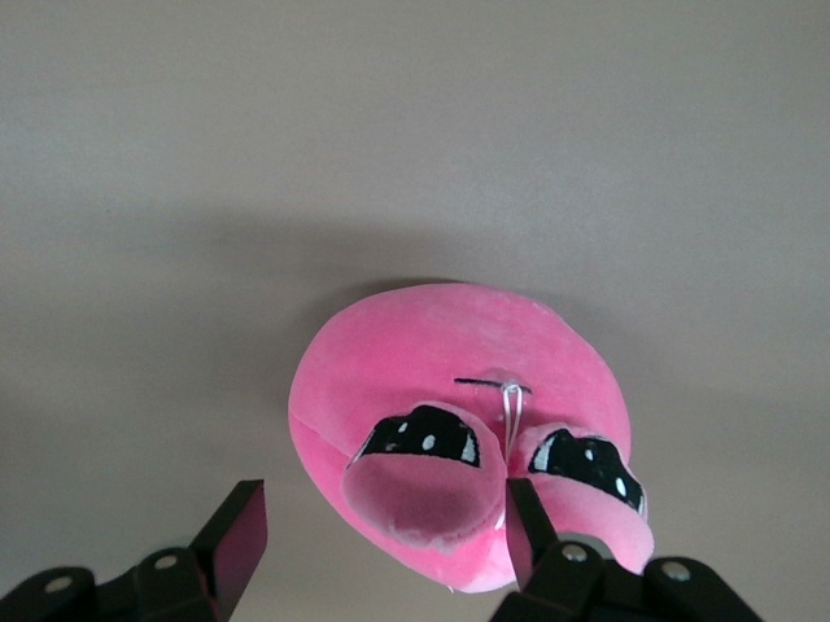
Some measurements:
Width across the hot-pink toy, please. Tell me briefly. -> 169 mm, roughly.
What's the camera depth reading for the hot-pink toy? Tell me briefly. -> 217 mm.
